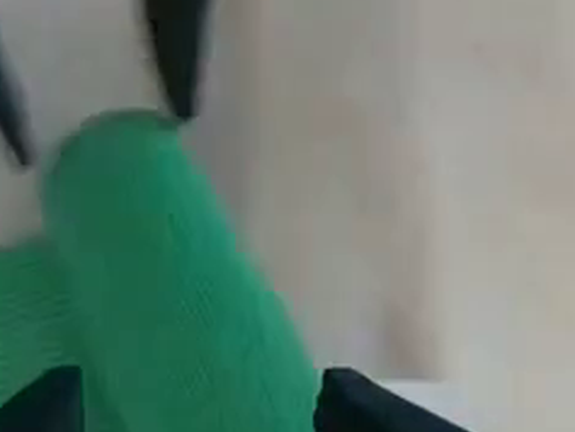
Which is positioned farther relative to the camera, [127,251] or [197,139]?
[197,139]

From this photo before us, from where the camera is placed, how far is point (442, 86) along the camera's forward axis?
0.702 ft

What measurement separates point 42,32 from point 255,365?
0.135 m

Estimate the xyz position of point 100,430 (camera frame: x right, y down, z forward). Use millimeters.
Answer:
(-40, 46, 162)

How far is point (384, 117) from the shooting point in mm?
209

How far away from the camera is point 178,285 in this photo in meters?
0.153

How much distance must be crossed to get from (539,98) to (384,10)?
4.8 centimetres

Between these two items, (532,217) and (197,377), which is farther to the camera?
(532,217)

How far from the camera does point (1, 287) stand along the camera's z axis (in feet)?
0.599

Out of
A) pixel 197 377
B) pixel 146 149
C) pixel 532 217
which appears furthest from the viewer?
pixel 532 217

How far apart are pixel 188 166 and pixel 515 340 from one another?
7.9 centimetres

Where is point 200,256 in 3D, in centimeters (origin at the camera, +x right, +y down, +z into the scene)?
(-1.8, 0.8, 15.7)

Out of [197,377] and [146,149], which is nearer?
[197,377]

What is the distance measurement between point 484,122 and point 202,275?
90mm

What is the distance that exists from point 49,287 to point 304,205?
65 mm

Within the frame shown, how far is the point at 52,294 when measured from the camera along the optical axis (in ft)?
0.595

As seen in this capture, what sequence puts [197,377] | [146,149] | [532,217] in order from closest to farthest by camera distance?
[197,377]
[146,149]
[532,217]

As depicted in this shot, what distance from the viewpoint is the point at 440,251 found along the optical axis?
188 millimetres

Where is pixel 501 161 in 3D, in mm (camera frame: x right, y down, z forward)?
(49, -13, 201)

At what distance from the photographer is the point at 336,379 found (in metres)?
0.104

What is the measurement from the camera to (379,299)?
18.1 cm

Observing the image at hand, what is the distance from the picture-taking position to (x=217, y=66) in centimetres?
22.0

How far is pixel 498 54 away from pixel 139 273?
0.117 m
